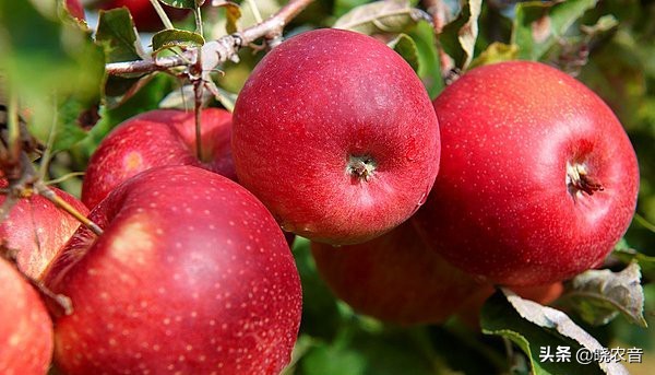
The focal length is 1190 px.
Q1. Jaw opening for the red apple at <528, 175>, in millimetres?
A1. 78

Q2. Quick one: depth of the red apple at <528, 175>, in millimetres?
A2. 442

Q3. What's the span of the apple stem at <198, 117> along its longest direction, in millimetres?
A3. 29

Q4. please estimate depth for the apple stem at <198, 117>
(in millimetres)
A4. 451

